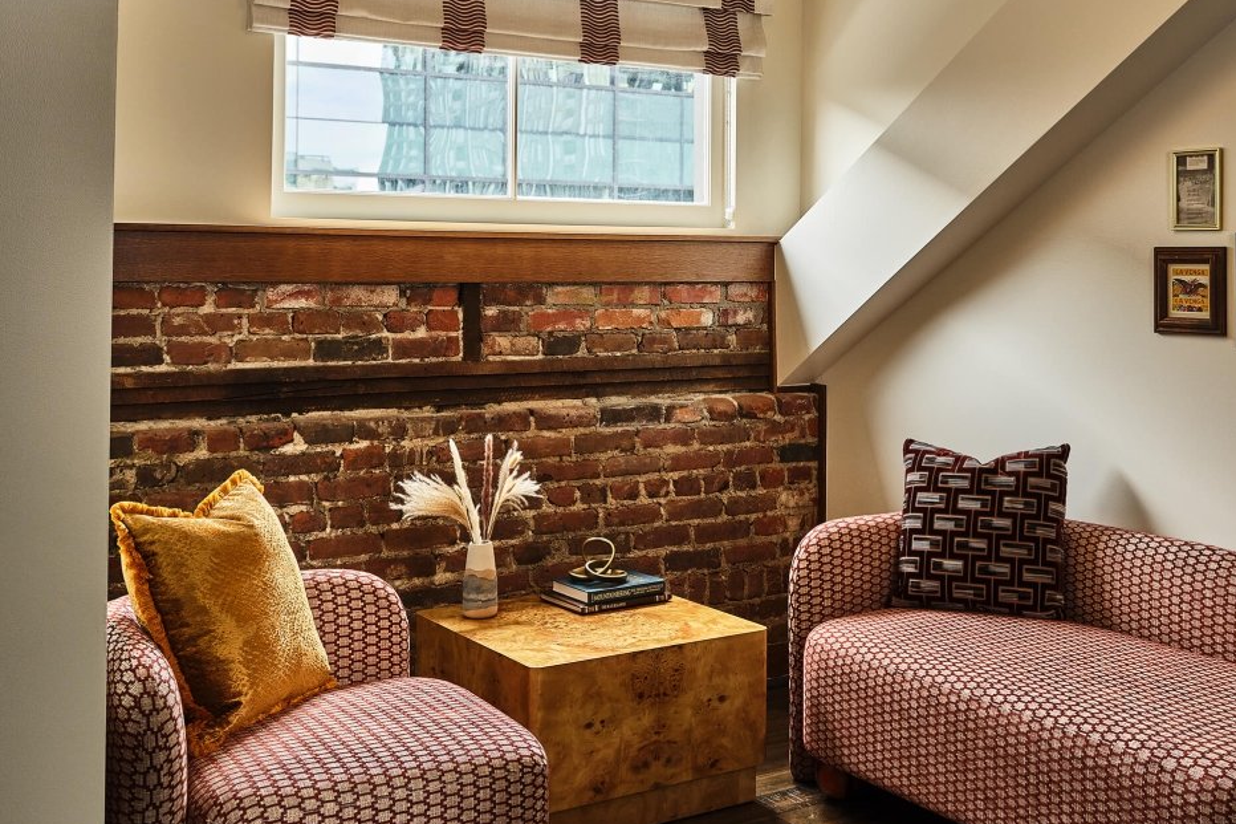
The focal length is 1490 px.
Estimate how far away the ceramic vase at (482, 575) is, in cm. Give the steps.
Edges: (480, 541), (479, 618)
Physical span ≈ 19.8 cm
Span in the image = sqrt((480 - 479)^2 + (618 - 541)^2) = 77 px
Depth = focal length * physical span / span in the image = 1490 * 19.8 / 77 = 383.1 cm
